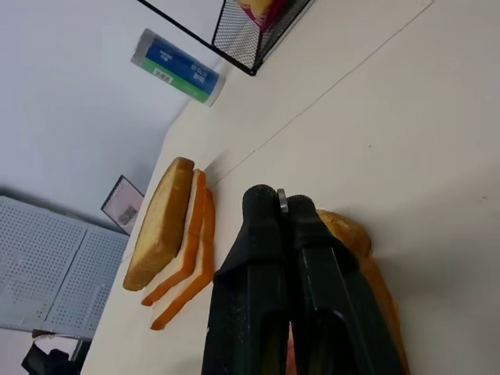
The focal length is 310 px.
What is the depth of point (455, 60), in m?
0.142
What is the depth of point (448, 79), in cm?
14.0
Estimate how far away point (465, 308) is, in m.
0.097
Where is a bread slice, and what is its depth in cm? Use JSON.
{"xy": [162, 230], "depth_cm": 28.8}
